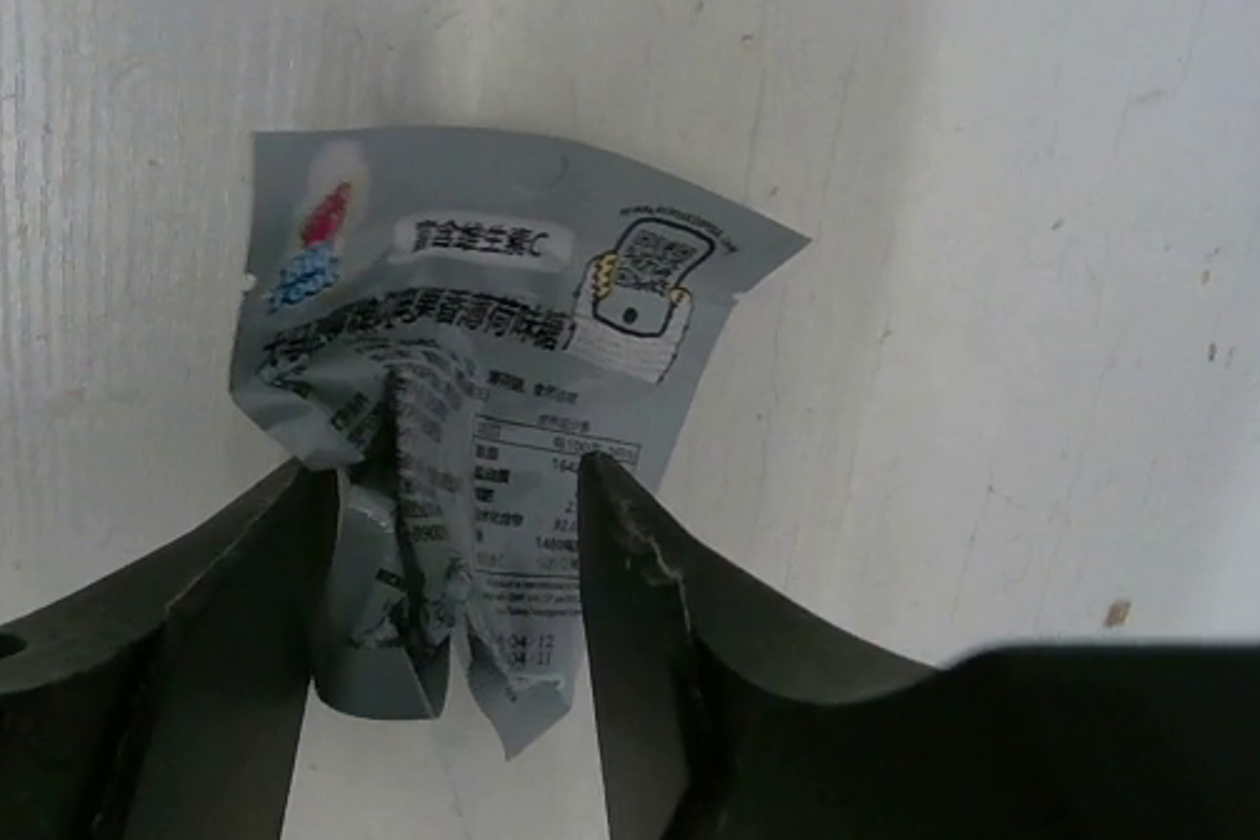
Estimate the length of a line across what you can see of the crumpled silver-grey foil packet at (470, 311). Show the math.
Actual span ≈ 7.4 cm
Opposite edges: (315, 622), (558, 137)
Span in pixels = √((558 − 315)² + (622 − 137)²) = 542 px
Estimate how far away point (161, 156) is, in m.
0.142
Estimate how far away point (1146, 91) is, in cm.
16.7
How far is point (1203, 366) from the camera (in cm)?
18.4
